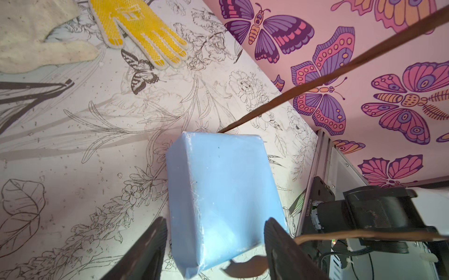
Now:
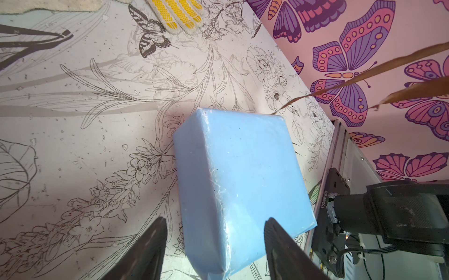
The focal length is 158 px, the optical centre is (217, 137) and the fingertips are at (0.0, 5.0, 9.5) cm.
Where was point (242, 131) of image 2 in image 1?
[221, 150]
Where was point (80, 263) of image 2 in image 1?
out of view
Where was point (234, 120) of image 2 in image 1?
[215, 141]
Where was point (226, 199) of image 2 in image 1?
[203, 206]
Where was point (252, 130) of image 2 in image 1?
[230, 148]
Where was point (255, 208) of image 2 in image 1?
[229, 213]
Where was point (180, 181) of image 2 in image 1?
[169, 198]
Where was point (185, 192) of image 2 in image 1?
[173, 206]
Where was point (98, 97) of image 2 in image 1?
[96, 134]
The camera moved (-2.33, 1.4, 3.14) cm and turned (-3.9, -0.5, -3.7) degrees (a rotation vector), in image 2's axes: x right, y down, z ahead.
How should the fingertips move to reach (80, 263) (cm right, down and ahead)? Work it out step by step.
In image 1: out of view, so can't triangulate
Depth ≈ 12.9 cm
Right of the camera ≈ -11.3 cm
Down from the camera ≈ 9.7 cm
From the fingertips = (right, down, depth) - fingertips = (-11.3, 9.7, 12.9) - (0.0, 5.0, 9.5) = (-11.3, 4.7, 3.4) cm
Between the fingers? no
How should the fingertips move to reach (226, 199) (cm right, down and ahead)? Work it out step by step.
In image 1: (203, 206)
Lens distortion: small
Without the rotation = (203, 206) rotated by (3.9, 0.5, 3.7) degrees = (201, 193)
Shift in x = 201 - 226 = -25 px
Pixels from centre = 201 - 217 = -16 px
Depth = (focal length · move right - pixels from centre · move ahead) / shift = (158 · (-2.33) - (-16) · 3.14) / (-25) = (-368.14 - (-50.24)) / (-25) = -317.9 / (-25) = 12.7 cm
Right of the camera ≈ 0.7 cm
Down from the camera ≈ 4.7 cm
From the fingertips = (right, down, depth) - fingertips = (0.7, 4.7, 12.7) - (0.0, 5.0, 9.5) = (0.7, -0.3, 3.2) cm
Between the fingers? no
